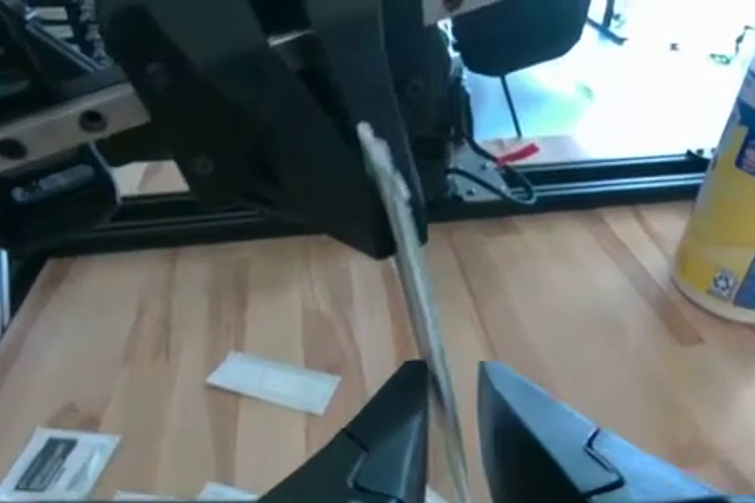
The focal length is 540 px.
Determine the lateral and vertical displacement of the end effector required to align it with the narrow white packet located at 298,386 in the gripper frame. Left by 9.0 centimetres, down by 13.6 centimetres
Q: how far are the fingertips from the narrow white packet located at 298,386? Roughly 28.8 centimetres
